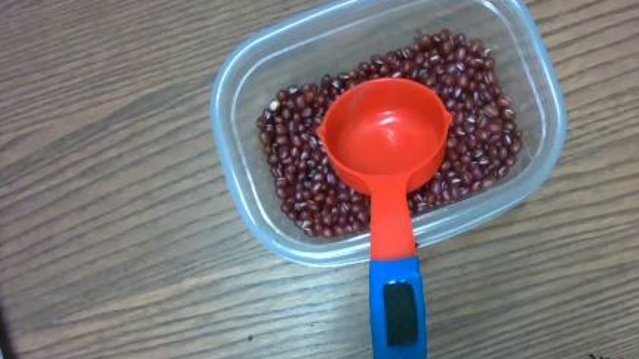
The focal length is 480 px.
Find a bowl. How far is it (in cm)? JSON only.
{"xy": [461, 0], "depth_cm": 23.4}
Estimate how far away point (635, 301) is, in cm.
28.9
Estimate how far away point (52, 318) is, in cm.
29.6
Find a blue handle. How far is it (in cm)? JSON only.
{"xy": [398, 306], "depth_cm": 19.9}
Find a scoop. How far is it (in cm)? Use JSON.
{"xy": [381, 129], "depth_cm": 26.5}
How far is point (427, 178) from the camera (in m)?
0.239
